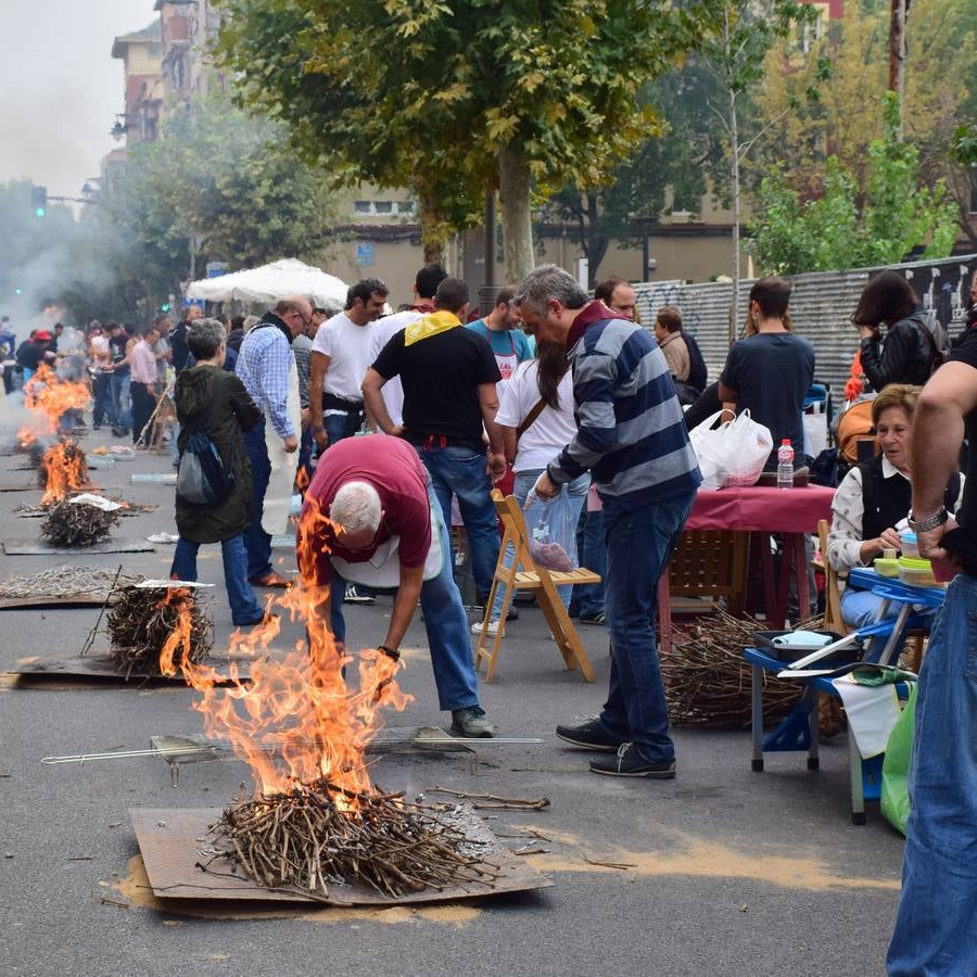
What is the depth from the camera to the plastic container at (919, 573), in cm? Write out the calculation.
Opposite edges: (898, 572), (934, 572)
Physical span across the line of sight ~ 12.8 cm
Span in the image = 934 - 898 = 36 px
Focal length ~ 1680 px
Depth = focal length * physical span / span in the image = 1680 * 12.8 / 36 = 597.3 cm
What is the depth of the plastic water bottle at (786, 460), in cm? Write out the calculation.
Opposite edges: (785, 439), (785, 488)
Physical span across the line of sight ~ 26.4 cm
Span in the image = 488 - 439 = 49 px
Depth = focal length * physical span / span in the image = 1680 * 26.4 / 49 = 905.1 cm
